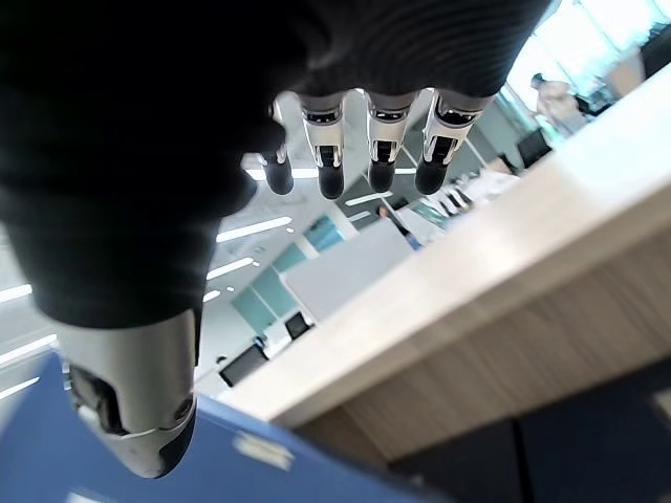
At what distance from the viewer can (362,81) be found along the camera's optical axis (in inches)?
3.38

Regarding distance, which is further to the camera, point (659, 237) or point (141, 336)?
point (659, 237)

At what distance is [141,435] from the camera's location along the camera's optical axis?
109 millimetres

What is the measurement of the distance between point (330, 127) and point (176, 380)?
0.381ft

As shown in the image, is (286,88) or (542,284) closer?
(286,88)

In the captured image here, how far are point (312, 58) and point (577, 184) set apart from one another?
0.341 meters

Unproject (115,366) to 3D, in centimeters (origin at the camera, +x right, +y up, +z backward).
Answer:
(-5.0, -2.5, -8.3)

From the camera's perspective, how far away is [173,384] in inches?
4.10

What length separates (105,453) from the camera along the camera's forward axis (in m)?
0.198

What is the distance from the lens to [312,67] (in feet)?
0.223

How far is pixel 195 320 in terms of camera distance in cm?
9.7

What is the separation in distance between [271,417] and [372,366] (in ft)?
0.415

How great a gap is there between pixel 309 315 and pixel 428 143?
779 millimetres

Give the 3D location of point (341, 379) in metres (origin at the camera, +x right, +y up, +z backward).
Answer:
(0.019, -0.093, -0.274)

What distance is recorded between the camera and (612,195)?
0.207 m

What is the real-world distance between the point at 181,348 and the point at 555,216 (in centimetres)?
29.5

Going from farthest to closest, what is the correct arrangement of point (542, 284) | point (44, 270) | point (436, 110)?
point (542, 284) > point (436, 110) > point (44, 270)

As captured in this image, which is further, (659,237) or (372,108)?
(659,237)

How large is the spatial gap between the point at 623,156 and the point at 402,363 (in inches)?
9.95

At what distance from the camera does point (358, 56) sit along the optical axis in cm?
7.5

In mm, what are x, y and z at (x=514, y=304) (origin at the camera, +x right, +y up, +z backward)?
(121, -23, -206)

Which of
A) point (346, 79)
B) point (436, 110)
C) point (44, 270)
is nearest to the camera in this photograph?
point (44, 270)

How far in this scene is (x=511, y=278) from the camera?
0.669 ft
